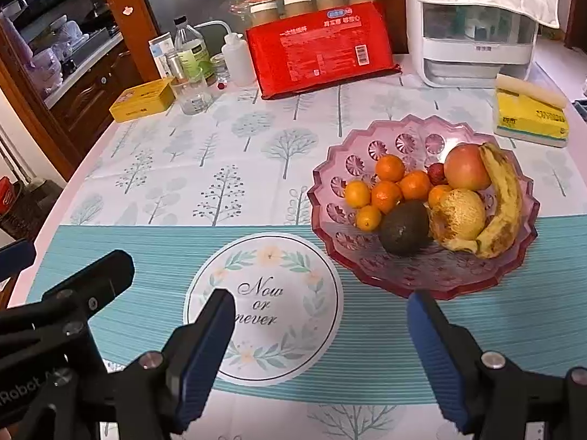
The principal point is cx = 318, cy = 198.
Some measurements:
Prompt: Camera-frame coordinates of the red apple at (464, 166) (x forward, y right, z down), in cm?
Response: [36.8, 17.3, -5.0]

Prompt: Give the bruised banana's coordinates in the camera frame, in cm, with axes x forward, y right, z down.
Response: [30.6, 18.3, 3.0]

Prompt: quick one: x, y, z of the dark avocado from the camera in cm? axes x forward, y right, z down.
Response: [35.8, 9.3, 2.4]

Prompt: where is the yellow tissue pack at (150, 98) relative to the camera? answer as x, y, z in cm, using x forward, y right, z down.
Response: [70.6, -42.2, -27.0]

